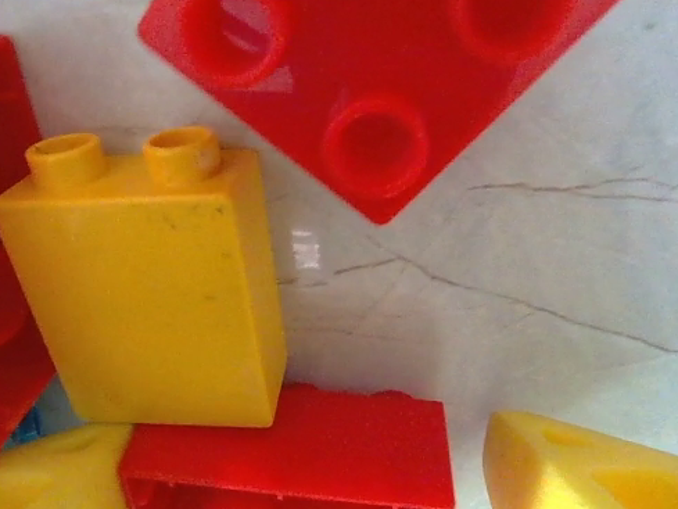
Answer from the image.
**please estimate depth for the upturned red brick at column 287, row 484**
3.0 in.

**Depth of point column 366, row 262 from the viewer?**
3.3 in.

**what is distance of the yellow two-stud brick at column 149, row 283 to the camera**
About 2.7 in from the camera.

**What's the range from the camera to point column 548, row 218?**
Roughly 3.0 in from the viewpoint.

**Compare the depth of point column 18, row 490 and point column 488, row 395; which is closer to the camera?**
Point column 18, row 490 is in front.

